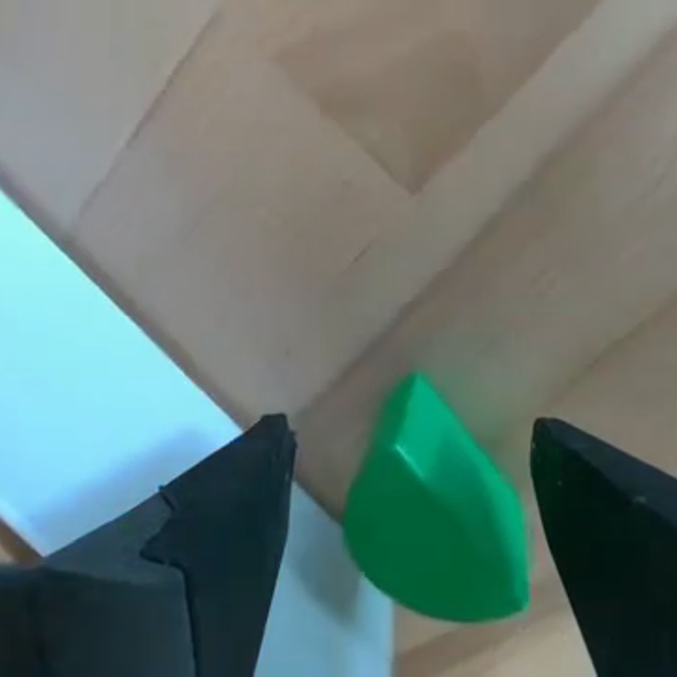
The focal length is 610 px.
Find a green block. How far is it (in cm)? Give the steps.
Position in the image: (442, 508)
Edge pixels: (368, 441), (506, 615)
Apparent span = sqrt((506 - 368)**2 + (615 - 441)**2) = 222 px
Actual span ~ 4.2 cm
Depth = focal length * actual span / apparent span = 610 * 4.2 / 222 = 11.5 cm
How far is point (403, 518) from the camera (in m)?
0.109
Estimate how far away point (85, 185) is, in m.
0.123
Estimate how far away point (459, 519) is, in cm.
10.6
